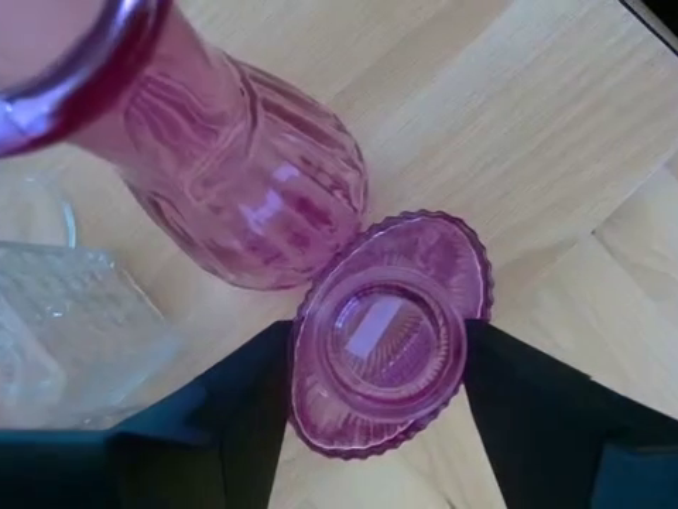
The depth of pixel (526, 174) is seventeen centimetres.
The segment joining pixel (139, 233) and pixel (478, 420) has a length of fourteen centimetres.
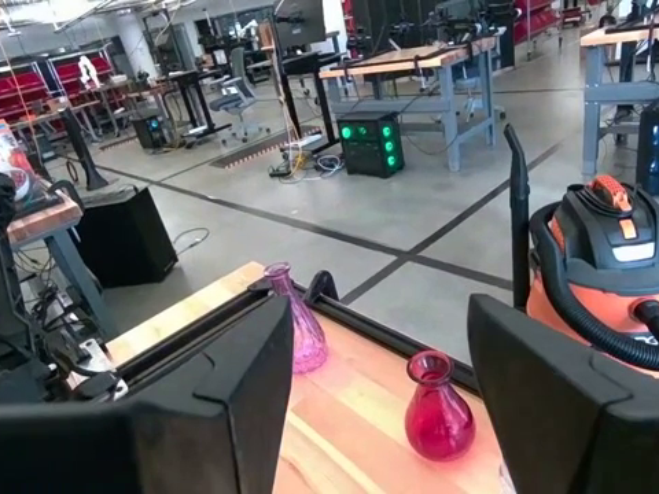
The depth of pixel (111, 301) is two hundred seventy-seven centimetres.
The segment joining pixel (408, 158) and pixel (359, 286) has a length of one hundred ninety-three centimetres.
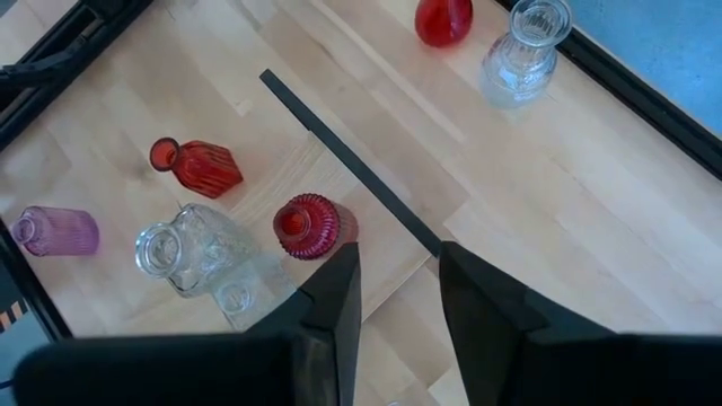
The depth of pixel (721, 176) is thirty-eight centimetres.
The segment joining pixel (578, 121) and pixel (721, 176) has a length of fifteen centimetres.
